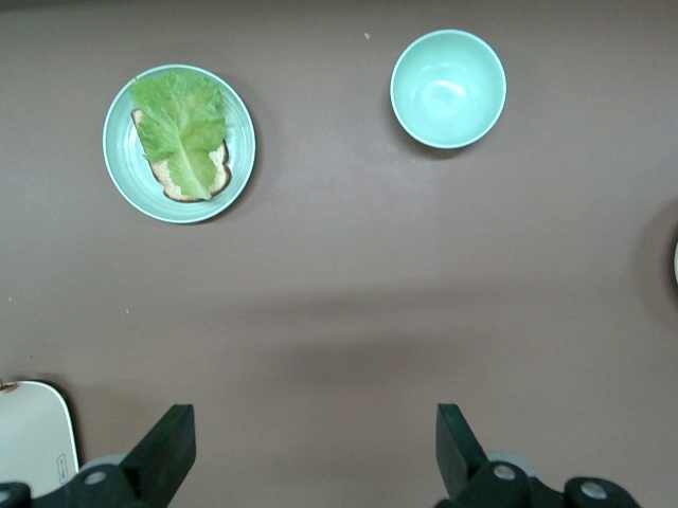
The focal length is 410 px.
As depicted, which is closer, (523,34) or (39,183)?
(523,34)

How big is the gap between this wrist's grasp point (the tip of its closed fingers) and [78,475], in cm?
8.3

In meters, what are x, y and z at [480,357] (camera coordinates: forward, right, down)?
(0.556, 0.188, 0.134)

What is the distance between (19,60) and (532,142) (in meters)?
0.689

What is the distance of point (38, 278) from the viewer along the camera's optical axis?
0.575 metres

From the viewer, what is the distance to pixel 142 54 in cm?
54.1

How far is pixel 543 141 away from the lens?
0.528 m

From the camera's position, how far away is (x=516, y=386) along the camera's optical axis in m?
0.558

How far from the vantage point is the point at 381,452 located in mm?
575

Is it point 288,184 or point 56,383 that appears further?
point 56,383

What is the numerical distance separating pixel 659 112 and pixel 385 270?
403mm

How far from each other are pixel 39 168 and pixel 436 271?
56.1cm

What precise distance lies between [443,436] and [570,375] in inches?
20.04

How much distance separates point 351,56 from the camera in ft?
1.739

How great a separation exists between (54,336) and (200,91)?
0.402 metres

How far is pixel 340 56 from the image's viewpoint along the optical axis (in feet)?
1.741

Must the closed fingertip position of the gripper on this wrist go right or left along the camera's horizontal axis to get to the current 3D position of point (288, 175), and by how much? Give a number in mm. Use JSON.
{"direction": "left", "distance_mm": 61}

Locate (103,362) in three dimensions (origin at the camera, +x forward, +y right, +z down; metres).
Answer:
(0.582, -0.341, 0.149)

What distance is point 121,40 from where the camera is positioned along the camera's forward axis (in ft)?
1.776

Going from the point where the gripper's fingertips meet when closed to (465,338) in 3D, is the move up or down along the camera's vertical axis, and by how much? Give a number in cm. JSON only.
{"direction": "down", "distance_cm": 4.5}

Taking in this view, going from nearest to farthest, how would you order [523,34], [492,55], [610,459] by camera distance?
[492,55] → [523,34] → [610,459]

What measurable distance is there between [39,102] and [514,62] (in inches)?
24.90

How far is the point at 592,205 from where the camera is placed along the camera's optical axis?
0.533 m

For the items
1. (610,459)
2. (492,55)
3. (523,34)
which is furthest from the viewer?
(610,459)

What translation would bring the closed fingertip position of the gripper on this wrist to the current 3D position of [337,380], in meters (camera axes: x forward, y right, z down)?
(0.403, 0.004, 0.106)

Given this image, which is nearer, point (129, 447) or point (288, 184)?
point (288, 184)

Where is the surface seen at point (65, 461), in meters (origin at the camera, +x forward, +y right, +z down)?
(0.573, -0.390, 0.287)
